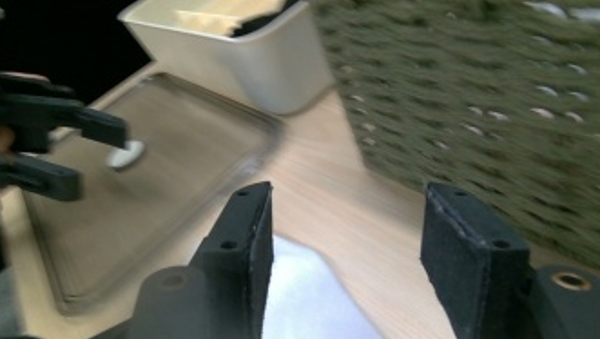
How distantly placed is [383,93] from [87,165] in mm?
336

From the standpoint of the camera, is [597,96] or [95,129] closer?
[597,96]

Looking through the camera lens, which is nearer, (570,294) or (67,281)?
(570,294)

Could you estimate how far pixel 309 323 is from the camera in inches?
7.59

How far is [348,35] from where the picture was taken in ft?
0.594

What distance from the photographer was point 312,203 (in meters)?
0.250

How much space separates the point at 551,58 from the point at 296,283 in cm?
15.6

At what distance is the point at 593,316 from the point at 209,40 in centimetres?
30.7

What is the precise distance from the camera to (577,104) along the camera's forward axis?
12.0 cm

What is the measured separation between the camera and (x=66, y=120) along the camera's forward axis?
0.303 m

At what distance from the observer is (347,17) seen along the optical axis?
174mm

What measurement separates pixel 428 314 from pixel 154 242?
0.638ft

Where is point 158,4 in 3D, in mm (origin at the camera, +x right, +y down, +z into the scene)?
(-171, -200, 492)

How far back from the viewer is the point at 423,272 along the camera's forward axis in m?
0.188

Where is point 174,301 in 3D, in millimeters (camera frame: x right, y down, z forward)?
(-20, 21, 63)

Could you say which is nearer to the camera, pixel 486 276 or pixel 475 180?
pixel 486 276

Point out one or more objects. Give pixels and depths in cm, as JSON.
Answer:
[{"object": "tray", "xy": [249, 142], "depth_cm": 32.3}]

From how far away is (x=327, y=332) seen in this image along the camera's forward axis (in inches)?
7.33
